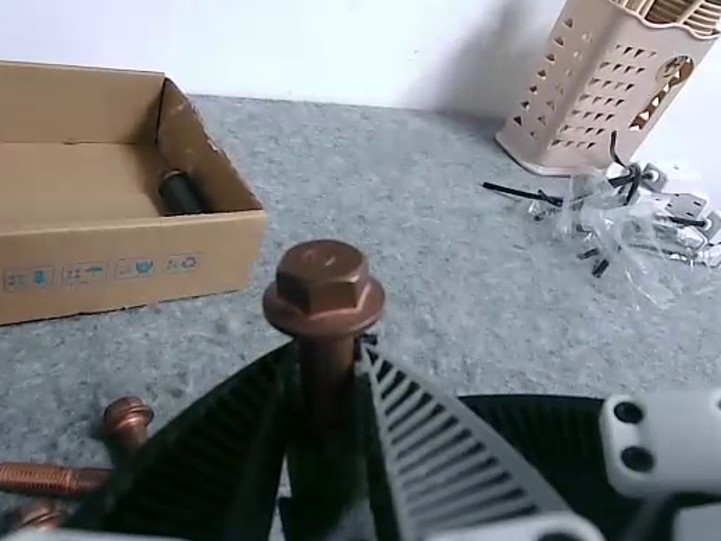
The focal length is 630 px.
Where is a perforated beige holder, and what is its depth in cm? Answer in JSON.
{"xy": [603, 64], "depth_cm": 55.7}
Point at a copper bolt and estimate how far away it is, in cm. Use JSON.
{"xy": [324, 291], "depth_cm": 10.6}
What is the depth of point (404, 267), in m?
0.40
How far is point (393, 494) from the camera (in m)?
0.09
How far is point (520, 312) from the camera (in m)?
0.40
